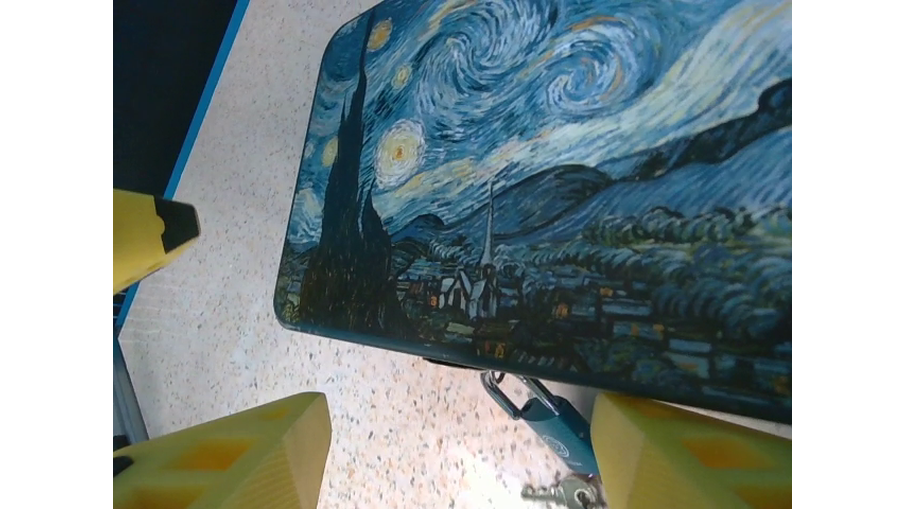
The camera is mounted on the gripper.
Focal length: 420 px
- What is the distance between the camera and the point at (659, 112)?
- 83 mm
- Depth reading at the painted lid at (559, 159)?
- 96 mm
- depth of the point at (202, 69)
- 551 mm
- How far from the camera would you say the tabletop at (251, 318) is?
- 322 mm
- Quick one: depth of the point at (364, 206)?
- 138 mm
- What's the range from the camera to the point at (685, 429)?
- 72 mm
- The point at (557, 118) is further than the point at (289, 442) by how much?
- 24 mm
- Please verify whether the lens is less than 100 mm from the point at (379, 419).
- Nope
